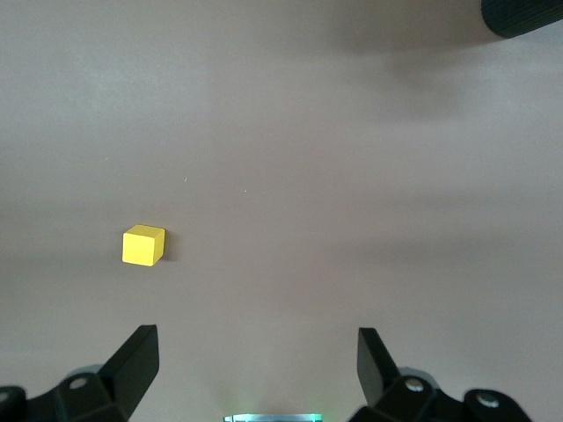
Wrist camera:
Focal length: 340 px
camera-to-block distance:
20.9 inches
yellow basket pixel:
not in this picture
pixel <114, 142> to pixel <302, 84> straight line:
12.2 inches
